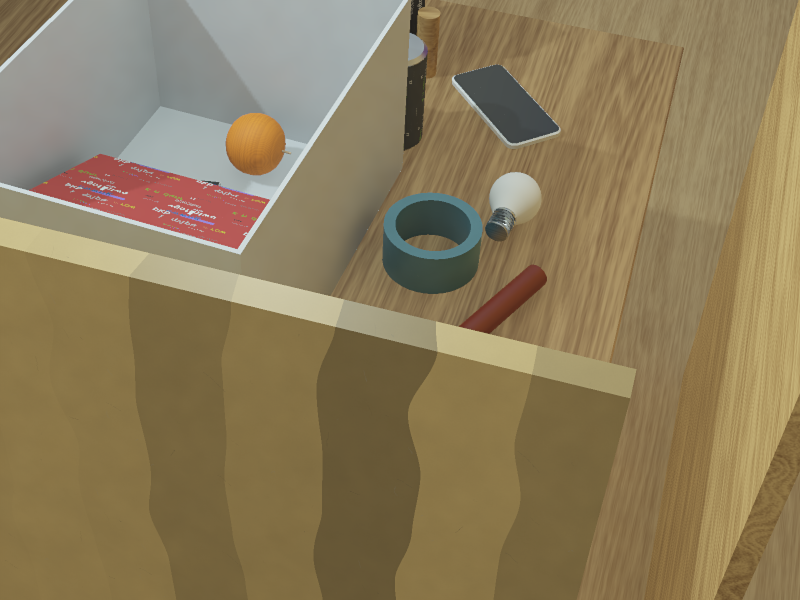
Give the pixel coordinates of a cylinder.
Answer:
(429, 35)

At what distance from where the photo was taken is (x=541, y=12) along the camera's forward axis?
8.897ft

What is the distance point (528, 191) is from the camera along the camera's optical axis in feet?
4.207

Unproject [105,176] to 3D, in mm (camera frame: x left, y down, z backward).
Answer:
(291, -122, -1225)

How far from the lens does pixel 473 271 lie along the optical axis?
1253mm

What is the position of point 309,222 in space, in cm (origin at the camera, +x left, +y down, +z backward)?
(8.0, -6.9, -110.1)

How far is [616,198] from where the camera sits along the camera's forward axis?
4.448 ft

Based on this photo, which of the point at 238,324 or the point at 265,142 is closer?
the point at 238,324

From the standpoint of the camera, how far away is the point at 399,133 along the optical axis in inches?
52.09

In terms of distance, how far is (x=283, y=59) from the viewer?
1.325 m

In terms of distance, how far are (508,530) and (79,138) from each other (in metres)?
0.745

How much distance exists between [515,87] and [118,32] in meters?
0.470

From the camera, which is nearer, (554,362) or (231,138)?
(554,362)

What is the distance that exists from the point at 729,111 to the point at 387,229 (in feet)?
4.766

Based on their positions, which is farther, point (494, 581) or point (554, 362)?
point (494, 581)

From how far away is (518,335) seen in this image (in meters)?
1.206

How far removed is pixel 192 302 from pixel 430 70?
893 millimetres

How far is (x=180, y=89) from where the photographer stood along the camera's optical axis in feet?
4.612
